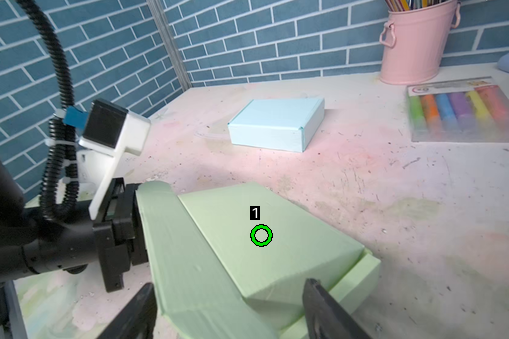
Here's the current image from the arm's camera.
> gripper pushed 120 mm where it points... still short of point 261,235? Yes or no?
No
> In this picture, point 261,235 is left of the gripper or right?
Right
